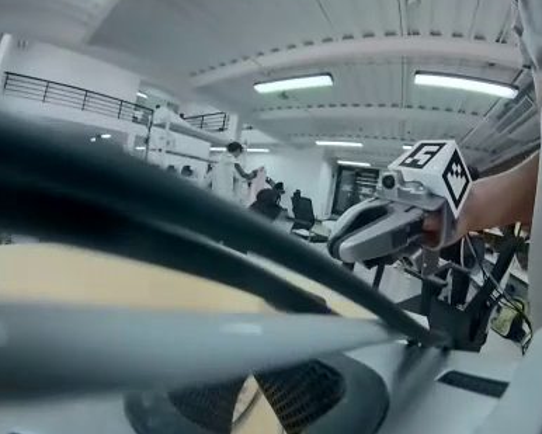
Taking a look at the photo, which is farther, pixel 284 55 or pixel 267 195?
pixel 284 55

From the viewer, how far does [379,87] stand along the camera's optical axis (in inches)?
115.86

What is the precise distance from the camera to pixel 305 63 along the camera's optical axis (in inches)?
96.98

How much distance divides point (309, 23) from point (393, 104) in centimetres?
240.5

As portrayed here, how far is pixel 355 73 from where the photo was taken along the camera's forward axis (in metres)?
2.69

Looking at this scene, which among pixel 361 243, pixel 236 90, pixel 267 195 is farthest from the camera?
pixel 236 90

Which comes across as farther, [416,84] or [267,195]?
[416,84]

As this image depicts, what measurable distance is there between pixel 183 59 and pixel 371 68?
280.3 cm

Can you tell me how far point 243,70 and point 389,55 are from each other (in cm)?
200.1

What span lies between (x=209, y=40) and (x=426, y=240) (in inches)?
127.23

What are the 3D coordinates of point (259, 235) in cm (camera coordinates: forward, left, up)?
(5.3, 0.3, -0.5)

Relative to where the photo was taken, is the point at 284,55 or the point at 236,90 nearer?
the point at 284,55

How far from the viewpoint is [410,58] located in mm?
2025

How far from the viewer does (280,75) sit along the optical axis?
302.3 centimetres

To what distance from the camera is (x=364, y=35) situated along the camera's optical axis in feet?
6.13

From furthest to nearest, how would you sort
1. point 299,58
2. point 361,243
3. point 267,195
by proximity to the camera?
point 299,58
point 267,195
point 361,243

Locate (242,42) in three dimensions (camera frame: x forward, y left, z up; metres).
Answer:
(2.281, 0.319, 2.288)

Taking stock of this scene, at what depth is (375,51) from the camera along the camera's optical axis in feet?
6.23

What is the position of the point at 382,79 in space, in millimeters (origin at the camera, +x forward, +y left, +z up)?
(2684, -1712, 2019)

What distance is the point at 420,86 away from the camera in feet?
8.48

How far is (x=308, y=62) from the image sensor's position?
239.1 cm

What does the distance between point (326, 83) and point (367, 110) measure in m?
1.66

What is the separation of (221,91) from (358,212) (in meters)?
4.58
